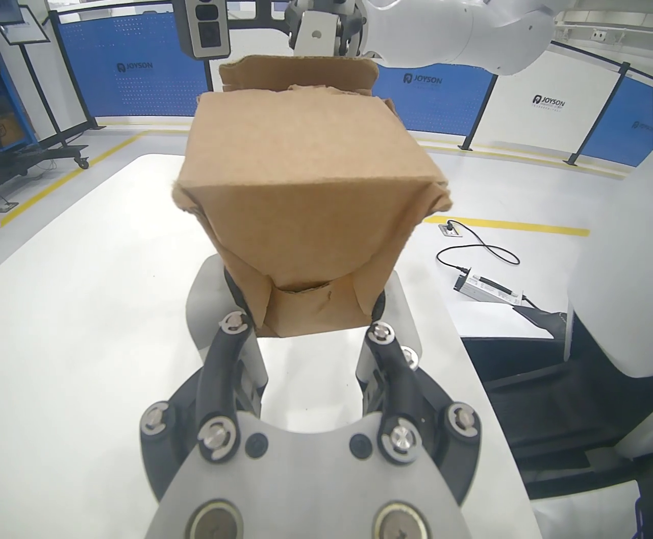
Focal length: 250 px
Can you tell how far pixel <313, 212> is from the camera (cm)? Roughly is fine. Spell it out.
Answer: six centimetres
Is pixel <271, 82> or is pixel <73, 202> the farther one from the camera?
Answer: pixel <73, 202>
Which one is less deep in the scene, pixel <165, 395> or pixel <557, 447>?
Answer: pixel <165, 395>
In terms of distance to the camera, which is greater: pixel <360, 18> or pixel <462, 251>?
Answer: pixel <462, 251>
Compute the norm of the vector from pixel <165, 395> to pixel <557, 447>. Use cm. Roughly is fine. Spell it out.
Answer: seventy centimetres
